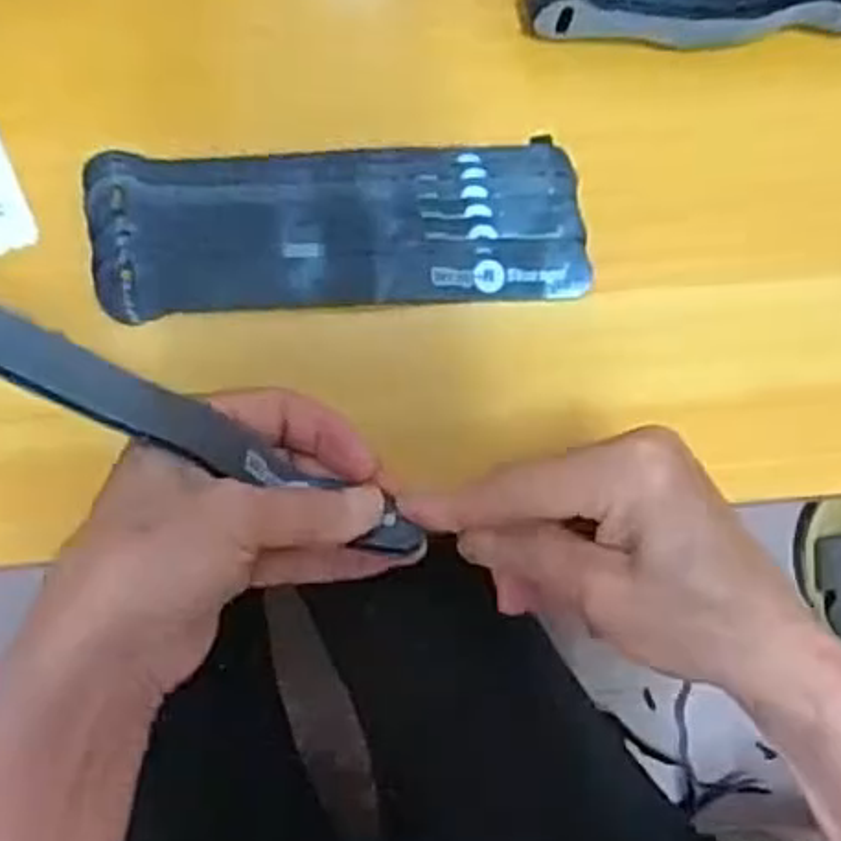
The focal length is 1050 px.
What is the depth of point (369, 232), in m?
0.426
